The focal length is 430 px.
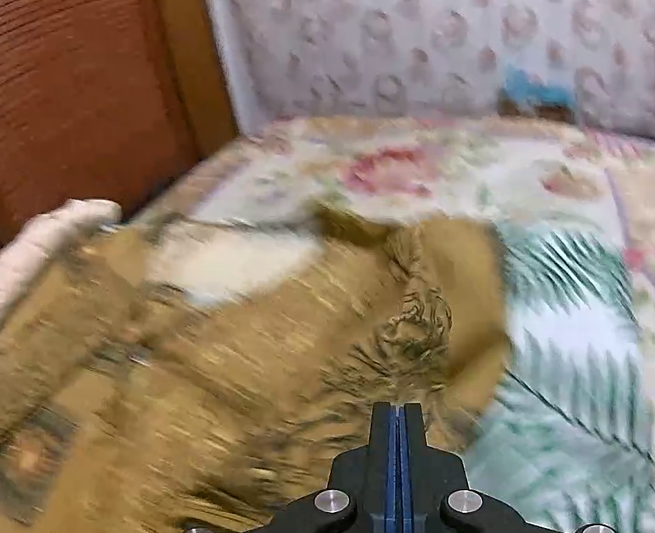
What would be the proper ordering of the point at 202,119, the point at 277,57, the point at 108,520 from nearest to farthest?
1. the point at 108,520
2. the point at 202,119
3. the point at 277,57

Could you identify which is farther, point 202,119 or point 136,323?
point 202,119

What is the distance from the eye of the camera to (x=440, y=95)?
182.8 centimetres

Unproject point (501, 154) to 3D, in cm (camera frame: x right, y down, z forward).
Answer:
(41.9, -28.3, 99.3)

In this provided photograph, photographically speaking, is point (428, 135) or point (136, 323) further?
point (428, 135)

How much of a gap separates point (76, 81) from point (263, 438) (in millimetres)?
1125

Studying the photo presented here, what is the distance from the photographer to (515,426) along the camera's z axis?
182 mm

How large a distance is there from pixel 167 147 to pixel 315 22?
105.8cm

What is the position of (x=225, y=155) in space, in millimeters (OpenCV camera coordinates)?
(-311, -334, 1268)

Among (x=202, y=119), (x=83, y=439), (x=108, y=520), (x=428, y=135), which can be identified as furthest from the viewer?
(x=202, y=119)

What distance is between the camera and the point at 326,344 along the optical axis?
0.23 metres

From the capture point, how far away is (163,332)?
27.2cm

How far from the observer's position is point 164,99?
4.033 feet

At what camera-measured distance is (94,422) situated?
0.23 meters

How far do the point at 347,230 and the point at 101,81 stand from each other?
3.478ft

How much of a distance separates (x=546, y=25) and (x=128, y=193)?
5.444ft

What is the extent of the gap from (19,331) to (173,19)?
1.22m

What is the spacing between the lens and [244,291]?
0.963ft

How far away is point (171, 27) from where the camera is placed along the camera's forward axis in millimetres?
1186

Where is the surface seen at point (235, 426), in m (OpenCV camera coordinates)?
(-0.046, 0.075, 0.199)

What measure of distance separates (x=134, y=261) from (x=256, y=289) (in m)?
0.15

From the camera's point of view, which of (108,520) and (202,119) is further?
(202,119)

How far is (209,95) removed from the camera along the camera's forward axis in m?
2.06
